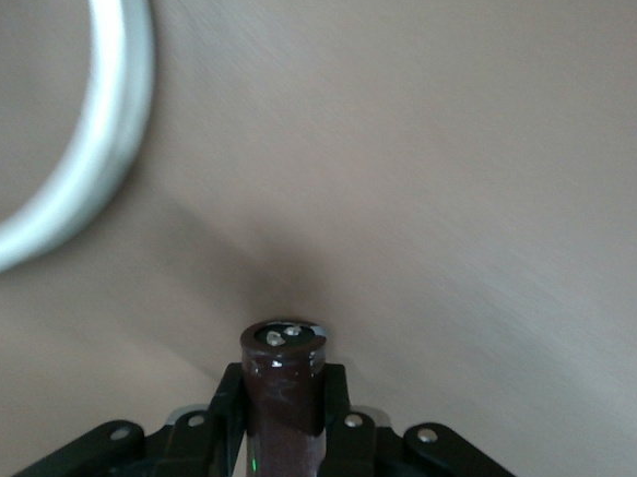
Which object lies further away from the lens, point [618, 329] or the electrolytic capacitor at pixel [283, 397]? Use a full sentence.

As for point [618, 329] and the electrolytic capacitor at pixel [283, 397], the farther away is point [618, 329].

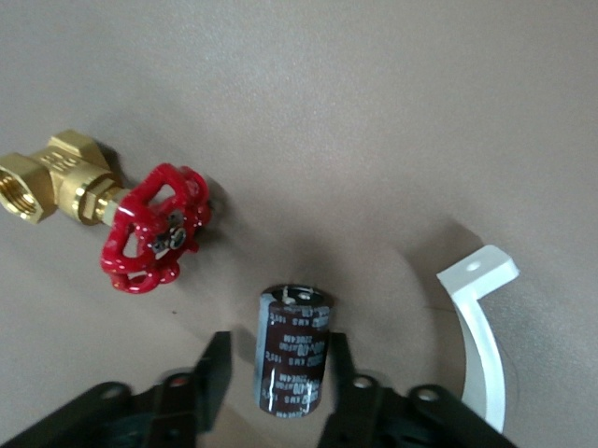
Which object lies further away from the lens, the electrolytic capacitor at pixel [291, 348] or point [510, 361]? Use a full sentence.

As for the electrolytic capacitor at pixel [291, 348] and point [510, 361], the farther away is point [510, 361].

